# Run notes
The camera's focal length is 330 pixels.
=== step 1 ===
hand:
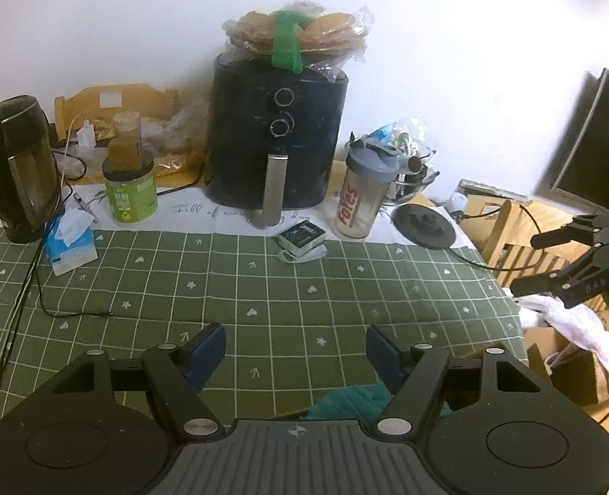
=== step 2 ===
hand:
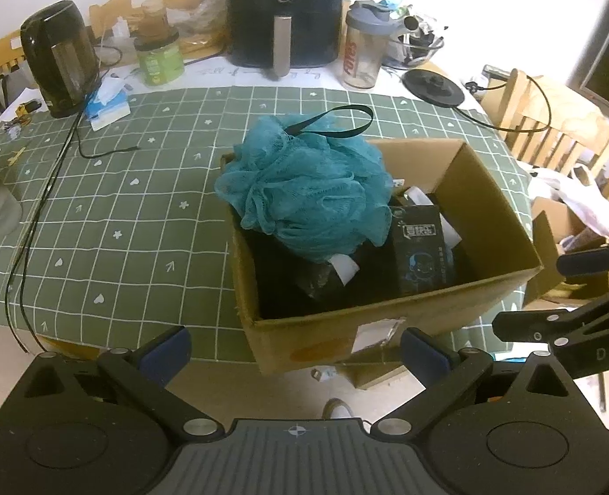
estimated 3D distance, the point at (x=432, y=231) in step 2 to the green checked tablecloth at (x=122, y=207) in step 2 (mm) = 404
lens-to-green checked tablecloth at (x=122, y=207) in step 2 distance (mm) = 419
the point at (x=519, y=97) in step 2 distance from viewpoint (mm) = 549
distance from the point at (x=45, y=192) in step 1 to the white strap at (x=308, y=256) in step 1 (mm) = 501
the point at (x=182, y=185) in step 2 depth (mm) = 443
